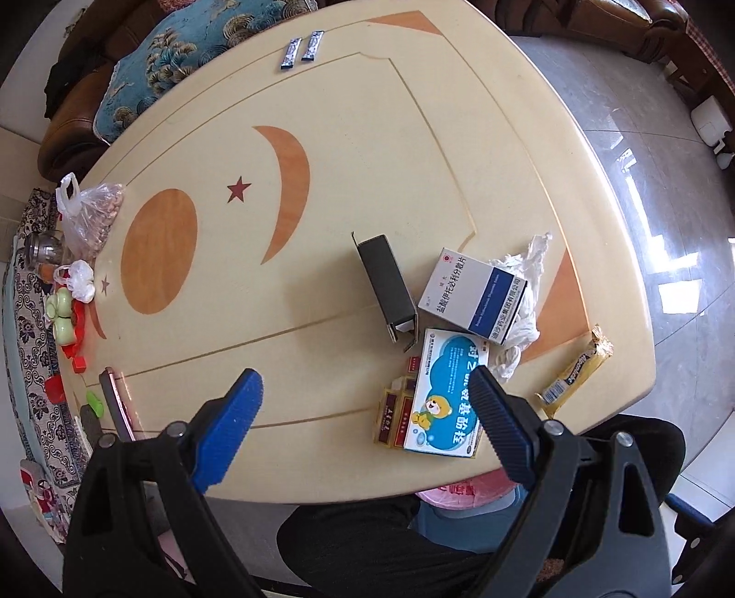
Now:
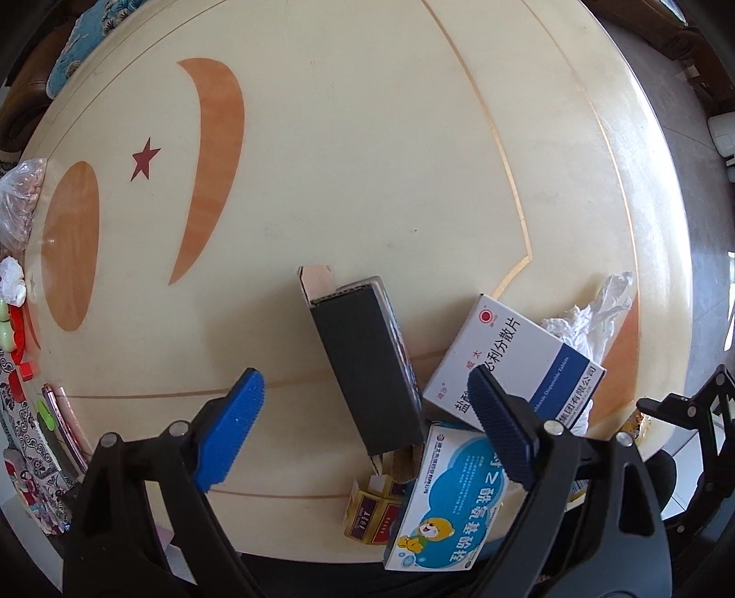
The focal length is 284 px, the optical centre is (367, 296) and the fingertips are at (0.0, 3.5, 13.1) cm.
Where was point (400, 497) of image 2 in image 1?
[412, 390]
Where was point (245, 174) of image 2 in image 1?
[312, 198]
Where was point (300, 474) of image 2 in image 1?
[346, 387]
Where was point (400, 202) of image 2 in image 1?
[400, 210]
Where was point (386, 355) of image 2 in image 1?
[394, 268]
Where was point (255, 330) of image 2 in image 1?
[320, 285]
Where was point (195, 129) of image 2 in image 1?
[277, 172]
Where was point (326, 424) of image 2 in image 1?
[363, 341]
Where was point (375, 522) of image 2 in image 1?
[396, 419]
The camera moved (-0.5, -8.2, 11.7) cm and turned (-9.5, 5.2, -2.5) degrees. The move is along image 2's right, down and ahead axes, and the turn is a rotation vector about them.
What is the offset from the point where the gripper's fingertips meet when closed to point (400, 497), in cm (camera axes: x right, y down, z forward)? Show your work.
Match in image 1: (412, 390)
Lens distortion: too large to triangulate
Depth ≈ 14.6 cm
Right of the camera ≈ 2.1 cm
Down from the camera ≈ 12.8 cm
From the fingertips = (right, down, depth) - fingertips = (2.1, 12.8, 14.6) - (0.0, 3.5, 13.1) = (2.1, 9.3, 1.5) cm
Is that point where the fingertips would close? no
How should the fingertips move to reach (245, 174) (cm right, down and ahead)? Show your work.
Match in image 1: (312, 198)
Lens distortion: too large to triangulate
Depth ≈ 14.8 cm
Right of the camera ≈ -7.4 cm
Down from the camera ≈ -7.3 cm
From the fingertips = (right, down, depth) - fingertips = (-7.4, -7.3, 14.8) - (0.0, 3.5, 13.1) = (-7.4, -10.8, 1.7) cm
Is that point where the fingertips would close? no
